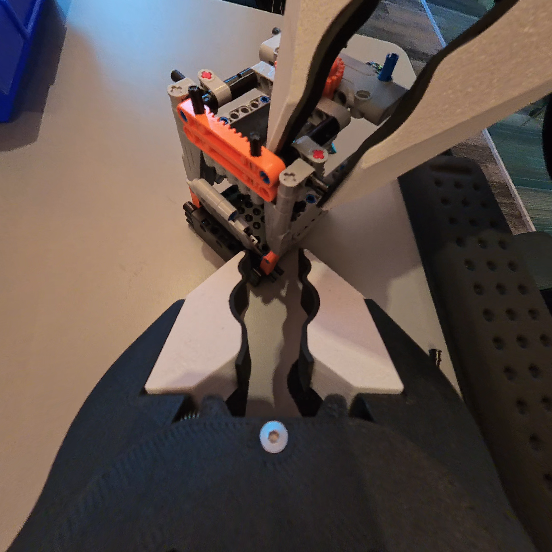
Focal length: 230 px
How far into the scene is point <318, 80>, counting from the camera? (in inches) Return JSON.
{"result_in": 2.7}

Camera-to-blue bin at <15, 59> range? (in inches) Return JSON.
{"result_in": 6.4}

Find the distance between the pale table at <89, 209> and the camera. (in inches) Return JSON.
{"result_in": 6.6}

Camera-to-black perforated mat at <492, 298> range? (in inches) Return JSON.
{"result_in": 7.5}

What's the depth of point <260, 34> in this frame? (in inches) Return JSON.
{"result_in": 11.1}

